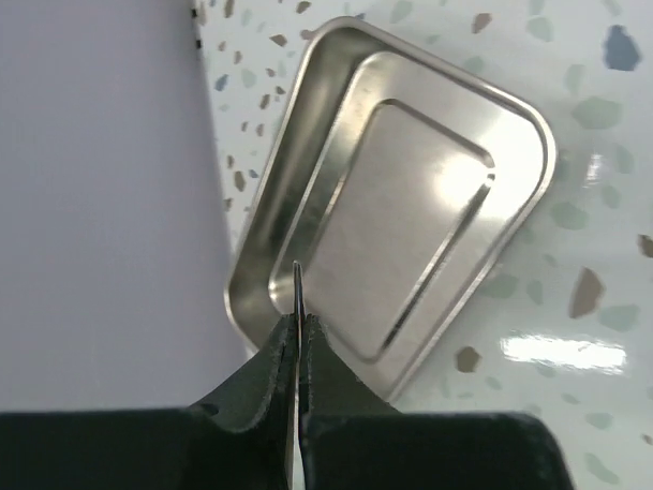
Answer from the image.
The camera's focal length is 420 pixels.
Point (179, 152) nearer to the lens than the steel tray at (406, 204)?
no
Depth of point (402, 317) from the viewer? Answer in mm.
approx. 284 millimeters
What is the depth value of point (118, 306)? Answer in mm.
approx. 358 millimeters
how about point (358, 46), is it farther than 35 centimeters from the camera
no
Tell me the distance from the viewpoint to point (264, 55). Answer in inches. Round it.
approx. 13 inches
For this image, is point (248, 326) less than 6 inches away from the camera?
no
